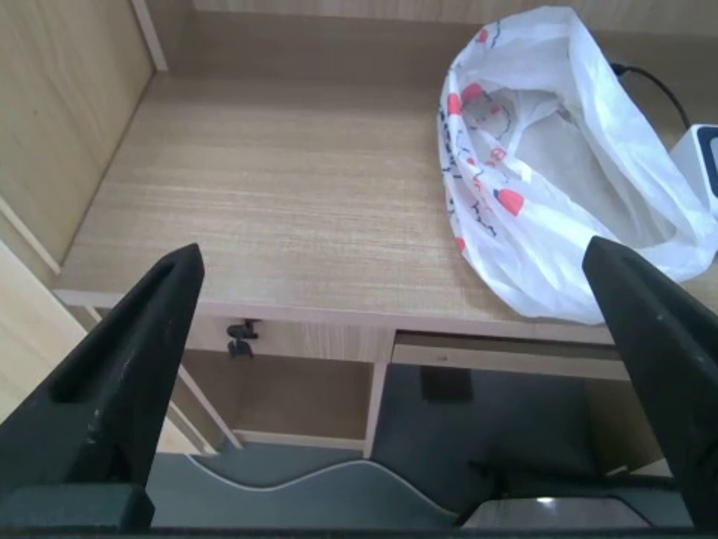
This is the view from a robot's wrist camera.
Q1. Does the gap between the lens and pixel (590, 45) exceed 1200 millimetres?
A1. no

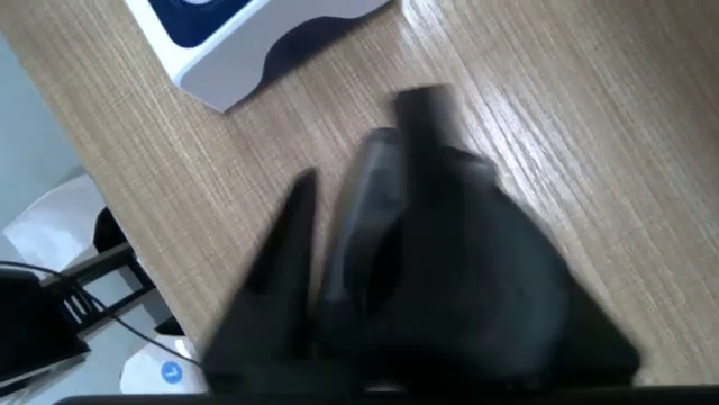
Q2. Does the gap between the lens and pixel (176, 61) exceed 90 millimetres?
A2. yes

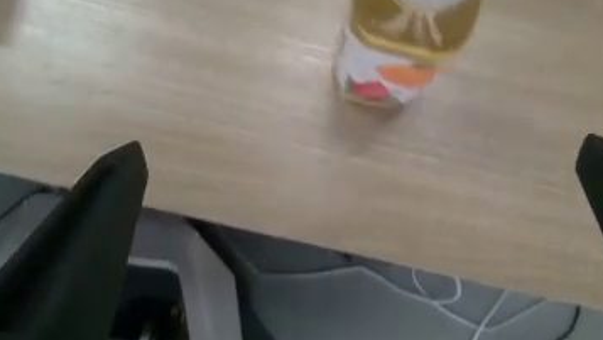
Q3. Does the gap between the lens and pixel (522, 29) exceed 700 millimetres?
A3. no

